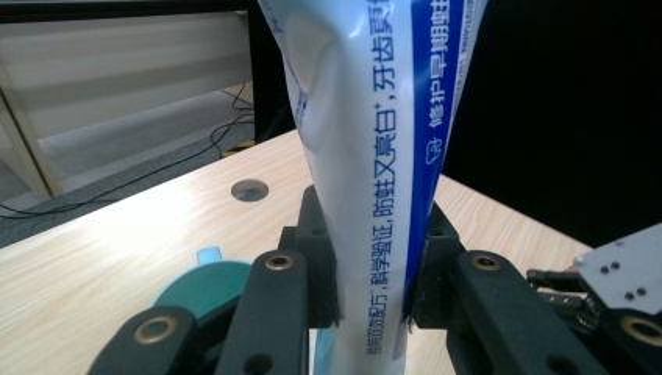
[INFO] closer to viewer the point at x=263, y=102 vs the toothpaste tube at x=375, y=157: toothpaste tube at x=375, y=157
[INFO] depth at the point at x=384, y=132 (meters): 0.060
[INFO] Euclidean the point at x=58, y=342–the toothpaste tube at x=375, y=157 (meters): 0.336
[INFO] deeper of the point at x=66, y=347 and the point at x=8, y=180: point at x=8, y=180
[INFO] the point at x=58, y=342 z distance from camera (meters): 0.271
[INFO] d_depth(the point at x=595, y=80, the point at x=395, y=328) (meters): 0.575
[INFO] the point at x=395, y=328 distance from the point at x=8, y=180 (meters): 1.804
